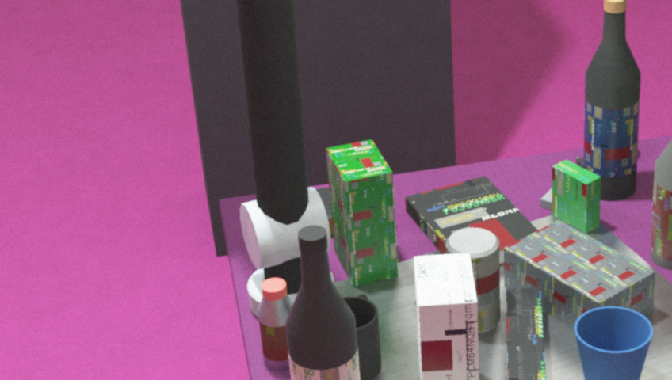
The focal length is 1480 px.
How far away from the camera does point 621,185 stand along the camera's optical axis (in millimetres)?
2105

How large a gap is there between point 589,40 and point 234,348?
5.622 feet

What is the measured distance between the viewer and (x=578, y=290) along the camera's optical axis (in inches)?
71.88

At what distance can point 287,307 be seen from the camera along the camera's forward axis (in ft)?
5.88

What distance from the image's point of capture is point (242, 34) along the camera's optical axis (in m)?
1.72

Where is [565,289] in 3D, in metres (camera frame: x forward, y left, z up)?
(1.845, -0.287, -0.124)

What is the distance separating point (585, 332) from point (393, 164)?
1.71 meters

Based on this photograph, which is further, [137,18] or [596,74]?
[137,18]

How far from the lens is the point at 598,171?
2.10m

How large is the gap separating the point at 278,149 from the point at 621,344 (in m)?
0.48

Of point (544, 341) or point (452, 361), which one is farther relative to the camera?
point (544, 341)

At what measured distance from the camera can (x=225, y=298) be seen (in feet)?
11.03

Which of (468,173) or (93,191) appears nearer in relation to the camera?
(468,173)

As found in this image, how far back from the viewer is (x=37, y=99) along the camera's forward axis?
4.29 metres

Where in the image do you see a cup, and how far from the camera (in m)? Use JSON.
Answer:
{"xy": [612, 336], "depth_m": 1.781}

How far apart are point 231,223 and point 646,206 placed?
59.4 cm

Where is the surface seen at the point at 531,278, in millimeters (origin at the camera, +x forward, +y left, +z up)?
(1894, -251, -113)

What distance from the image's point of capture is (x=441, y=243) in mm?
2021
